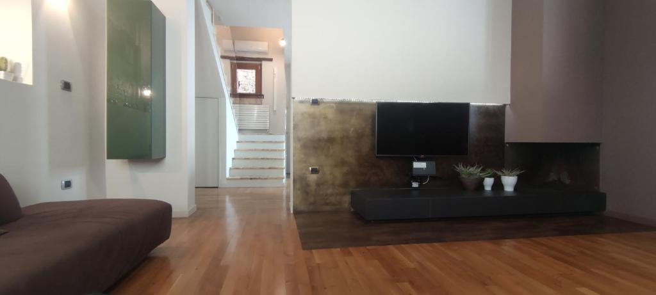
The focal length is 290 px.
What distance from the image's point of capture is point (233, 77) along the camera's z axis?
8.27m

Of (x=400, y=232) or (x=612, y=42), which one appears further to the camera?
(x=612, y=42)

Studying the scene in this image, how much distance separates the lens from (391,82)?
3900 millimetres

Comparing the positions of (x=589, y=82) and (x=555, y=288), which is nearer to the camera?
(x=555, y=288)

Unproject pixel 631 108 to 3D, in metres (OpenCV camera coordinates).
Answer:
(3.60, -0.46, 3.49)

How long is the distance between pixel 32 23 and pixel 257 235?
3010 millimetres

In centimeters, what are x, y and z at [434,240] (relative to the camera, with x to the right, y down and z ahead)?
(100, 88, 278)

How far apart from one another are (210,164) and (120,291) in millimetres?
4557

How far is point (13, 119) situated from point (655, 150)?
6543 millimetres

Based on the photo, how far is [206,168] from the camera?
20.3ft

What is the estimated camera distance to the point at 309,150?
151 inches

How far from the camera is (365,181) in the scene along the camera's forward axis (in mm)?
3955

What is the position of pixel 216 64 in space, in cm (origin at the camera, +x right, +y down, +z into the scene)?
(-214, -160, 567)

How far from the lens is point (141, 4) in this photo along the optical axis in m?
3.16

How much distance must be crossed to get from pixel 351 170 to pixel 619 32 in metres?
3.69

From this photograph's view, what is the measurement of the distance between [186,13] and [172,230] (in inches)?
101

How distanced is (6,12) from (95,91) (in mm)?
1101

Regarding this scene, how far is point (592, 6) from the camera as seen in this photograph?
12.1 ft

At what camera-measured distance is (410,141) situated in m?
3.83

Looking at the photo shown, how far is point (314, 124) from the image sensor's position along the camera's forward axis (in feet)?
12.6

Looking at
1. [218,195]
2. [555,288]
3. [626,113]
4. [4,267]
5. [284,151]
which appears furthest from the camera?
[284,151]

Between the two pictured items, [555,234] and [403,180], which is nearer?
[555,234]

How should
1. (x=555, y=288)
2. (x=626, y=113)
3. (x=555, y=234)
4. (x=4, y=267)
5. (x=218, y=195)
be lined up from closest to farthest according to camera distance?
(x=4, y=267) → (x=555, y=288) → (x=555, y=234) → (x=626, y=113) → (x=218, y=195)
